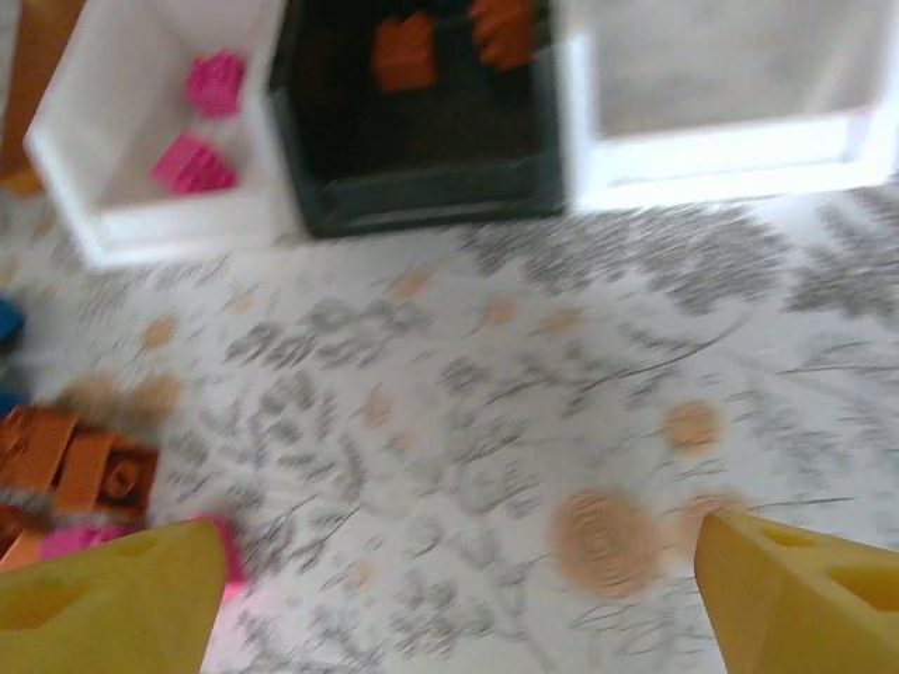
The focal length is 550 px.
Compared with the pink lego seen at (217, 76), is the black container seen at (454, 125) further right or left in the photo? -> right
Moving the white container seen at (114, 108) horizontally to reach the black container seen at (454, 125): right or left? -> right
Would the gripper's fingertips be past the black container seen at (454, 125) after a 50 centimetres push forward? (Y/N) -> Y
